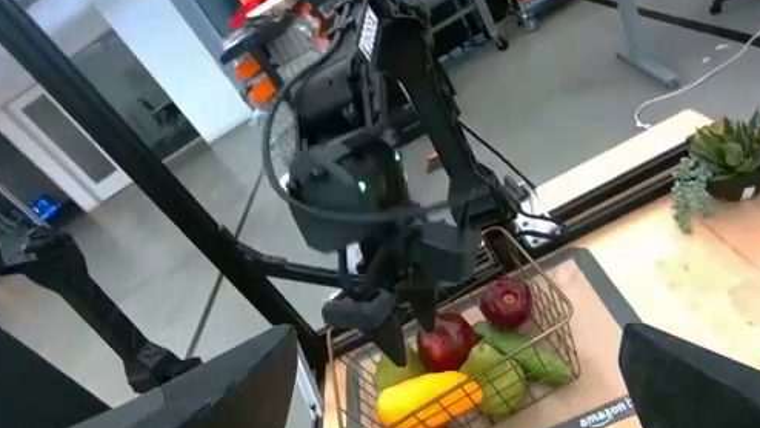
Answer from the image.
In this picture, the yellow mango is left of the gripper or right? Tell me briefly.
Left, no doubt.
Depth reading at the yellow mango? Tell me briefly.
It's about 20.9 inches away.
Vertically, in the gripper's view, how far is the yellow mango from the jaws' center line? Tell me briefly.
Roughly 10.7 inches down.
